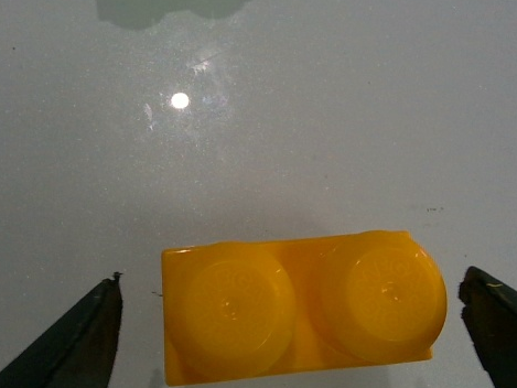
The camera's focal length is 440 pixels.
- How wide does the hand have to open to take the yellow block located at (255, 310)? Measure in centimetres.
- Edge to edge, the yellow block located at (255, 310) spans 2.8 cm.
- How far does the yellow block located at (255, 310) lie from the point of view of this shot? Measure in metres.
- Measured from the camera, the yellow block located at (255, 310) is 0.086 m away.
